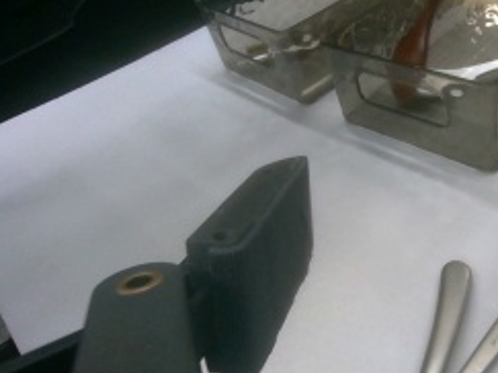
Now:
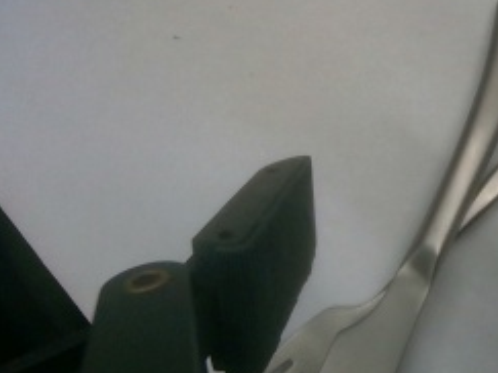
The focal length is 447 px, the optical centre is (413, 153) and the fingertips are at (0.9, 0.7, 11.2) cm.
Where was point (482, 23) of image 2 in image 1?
[433, 285]
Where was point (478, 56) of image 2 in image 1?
[431, 306]
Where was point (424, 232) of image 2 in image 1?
out of view
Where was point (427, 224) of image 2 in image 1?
out of view
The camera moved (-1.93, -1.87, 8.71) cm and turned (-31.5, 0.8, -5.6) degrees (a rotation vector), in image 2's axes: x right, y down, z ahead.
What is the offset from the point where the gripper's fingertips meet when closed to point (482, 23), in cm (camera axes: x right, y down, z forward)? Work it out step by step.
Match in image 1: (433, 285)
Lens distortion: small
Corrected for the turn = (433, 285) rotated by (31.5, -0.8, 5.6) degrees = (426, 34)
Parallax in x = 426 - 482 = -56 px
Pixels from centre = 426 - 413 = 13 px
Depth = (focal length × move right - pixels from centre × move ahead) / parallax = (447 × (-1.93) - 13 × 8.71) / (-56) = (-862.71 - 113.23) / (-56) = -975.94 / (-56) = 17.4 cm
Right of the camera = (x - centre x) × depth / focal length = (482 - 413) × 17.4 / 447 = 2.7 cm
Down from the camera = (y - centre y) × depth / focal length = (23 - 153) × 17.4 / 447 = -5.1 cm
Offset = (right, down, depth) - fingertips = (2.7, -5.1, 17.4) - (0.9, 0.7, 11.2) = (1.8, -5.8, 6.2) cm
If I closed now, would that point be between the fingertips? no
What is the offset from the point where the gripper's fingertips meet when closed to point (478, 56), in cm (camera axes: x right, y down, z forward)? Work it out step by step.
Match in image 1: (431, 306)
Lens distortion: small
Corrected for the turn = (431, 306) rotated by (31.5, -0.8, 5.6) degrees = (422, 54)
Parallax in x = 422 - 478 = -56 px
Pixels from centre = 422 - 413 = 9 px
Depth = (focal length × move right - pixels from centre × move ahead) / parallax = (447 × (-1.93) - 9 × 8.71) / (-56) = (-862.71 - 78.39) / (-56) = -941.1 / (-56) = 16.8 cm
Right of the camera = (x - centre x) × depth / focal length = (478 - 413) × 16.8 / 447 = 2.4 cm
Down from the camera = (y - centre y) × depth / focal length = (56 - 153) × 16.8 / 447 = -3.6 cm
Offset = (right, down, depth) - fingertips = (2.4, -3.6, 16.8) - (0.9, 0.7, 11.2) = (1.5, -4.3, 5.6) cm
If I closed now, would that point be between the fingertips? no
